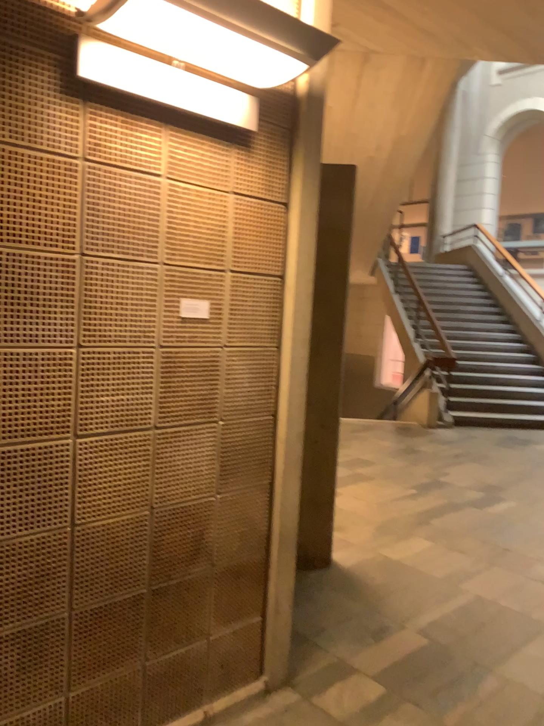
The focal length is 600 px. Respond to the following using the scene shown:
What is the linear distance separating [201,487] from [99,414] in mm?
470

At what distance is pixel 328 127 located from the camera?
15.7 feet

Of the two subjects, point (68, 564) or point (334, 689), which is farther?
point (334, 689)

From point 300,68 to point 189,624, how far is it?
1.78 metres

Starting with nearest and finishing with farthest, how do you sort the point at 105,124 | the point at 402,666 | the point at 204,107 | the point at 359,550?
1. the point at 105,124
2. the point at 204,107
3. the point at 402,666
4. the point at 359,550

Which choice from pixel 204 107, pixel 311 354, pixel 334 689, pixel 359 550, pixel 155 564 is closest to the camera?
pixel 204 107

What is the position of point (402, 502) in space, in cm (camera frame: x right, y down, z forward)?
(101, 110, 468)

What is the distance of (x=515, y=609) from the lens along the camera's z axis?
310 cm

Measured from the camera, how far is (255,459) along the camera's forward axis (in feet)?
7.09

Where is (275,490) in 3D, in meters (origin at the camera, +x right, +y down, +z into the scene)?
(0.01, 0.48, 2.22)

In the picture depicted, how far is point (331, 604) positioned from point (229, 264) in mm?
1900

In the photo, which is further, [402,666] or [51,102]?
[402,666]

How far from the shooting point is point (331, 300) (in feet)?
11.1

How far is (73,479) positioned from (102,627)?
1.57ft

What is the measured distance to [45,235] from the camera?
5.13 ft

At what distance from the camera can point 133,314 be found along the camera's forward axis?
176cm

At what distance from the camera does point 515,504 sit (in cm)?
479

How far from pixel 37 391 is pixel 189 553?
77cm

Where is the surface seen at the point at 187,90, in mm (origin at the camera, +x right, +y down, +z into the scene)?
(-250, -783, 1746)

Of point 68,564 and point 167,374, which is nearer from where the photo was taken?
point 68,564

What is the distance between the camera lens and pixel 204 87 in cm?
178

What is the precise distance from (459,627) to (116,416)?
2.07 meters

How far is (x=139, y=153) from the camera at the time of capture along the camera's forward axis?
1726 mm
